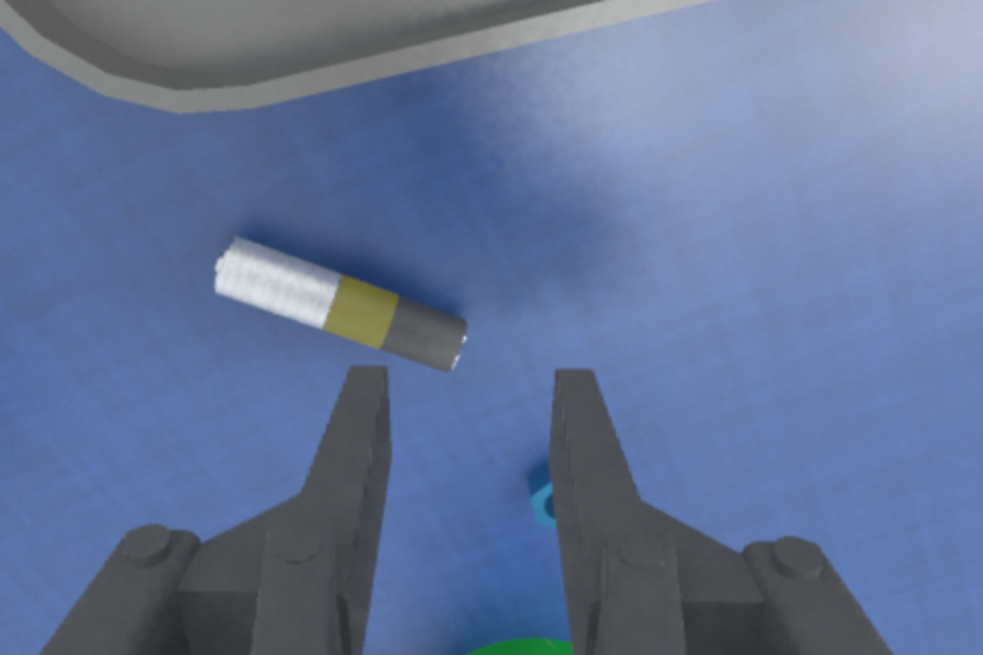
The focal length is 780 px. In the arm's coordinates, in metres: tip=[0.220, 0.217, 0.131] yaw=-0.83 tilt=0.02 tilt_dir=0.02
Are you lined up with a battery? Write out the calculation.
Battery: at (339, 304)
Spot straight below the gripper: (468, 301)
Offset right in the image ≈ -0.023 m
Offset up in the image ≈ 0.005 m
Image right, in the arm's axes = (cos(yaw), sin(yaw)) = (cos(-0.83), sin(-0.83)) = (0.675, -0.738)
Image up, in the arm's axes = (-sin(yaw), cos(yaw)) = (0.738, 0.675)
Move = offset right * image right + offset up * image up = -0.023 * (0.675, -0.738) + 0.005 * (0.738, 0.675) = (-0.012, 0.020) m
New position = tip + move = (0.220, 0.217) + (-0.012, 0.020) = (0.208, 0.237) m
Length of the move = sqrt((-0.012)^2 + 0.020^2) = 0.023 m
Lined up (within 0.02 m)? 0.023 >= 0.02, so no
